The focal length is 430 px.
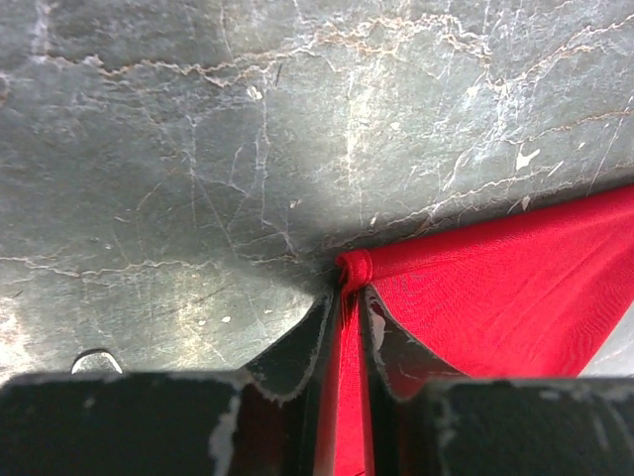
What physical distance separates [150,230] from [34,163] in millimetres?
27

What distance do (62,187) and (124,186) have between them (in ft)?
0.04

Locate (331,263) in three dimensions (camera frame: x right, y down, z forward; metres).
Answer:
(0.005, 0.008, 0.141)

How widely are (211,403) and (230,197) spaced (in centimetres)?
8.0

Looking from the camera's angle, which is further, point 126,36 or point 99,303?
point 99,303

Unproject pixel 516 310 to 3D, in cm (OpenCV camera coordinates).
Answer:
(10.7, 3.9, 22.0)

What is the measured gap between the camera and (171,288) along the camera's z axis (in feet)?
0.39

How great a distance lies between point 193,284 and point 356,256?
0.05 m

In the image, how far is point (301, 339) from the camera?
0.10m

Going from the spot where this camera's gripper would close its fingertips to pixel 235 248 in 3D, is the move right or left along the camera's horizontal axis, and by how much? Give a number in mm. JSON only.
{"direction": "left", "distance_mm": 33}

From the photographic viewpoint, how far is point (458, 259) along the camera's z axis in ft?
0.53

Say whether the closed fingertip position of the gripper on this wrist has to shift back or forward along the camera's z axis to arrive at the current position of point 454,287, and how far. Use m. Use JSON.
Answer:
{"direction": "forward", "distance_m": 0.026}

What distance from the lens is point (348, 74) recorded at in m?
0.10

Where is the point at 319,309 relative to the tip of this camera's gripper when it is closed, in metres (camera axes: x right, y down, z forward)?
(-0.010, 0.000, -0.033)

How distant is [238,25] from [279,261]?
0.07 metres

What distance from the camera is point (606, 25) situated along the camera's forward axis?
0.12 metres

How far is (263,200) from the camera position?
114 millimetres

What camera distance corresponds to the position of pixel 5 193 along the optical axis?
0.09 m

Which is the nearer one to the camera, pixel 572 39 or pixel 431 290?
pixel 572 39

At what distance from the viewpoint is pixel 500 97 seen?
4.96 inches

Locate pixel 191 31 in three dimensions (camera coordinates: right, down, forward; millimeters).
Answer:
(-23, -39, 82)

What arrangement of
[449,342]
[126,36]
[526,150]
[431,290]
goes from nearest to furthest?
1. [126,36]
2. [526,150]
3. [431,290]
4. [449,342]

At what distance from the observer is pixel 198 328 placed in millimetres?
134

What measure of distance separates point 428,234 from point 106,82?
11.0 centimetres

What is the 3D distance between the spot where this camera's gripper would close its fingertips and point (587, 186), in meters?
0.12

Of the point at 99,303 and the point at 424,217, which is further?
the point at 424,217

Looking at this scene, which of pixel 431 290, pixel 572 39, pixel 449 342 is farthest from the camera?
pixel 449 342
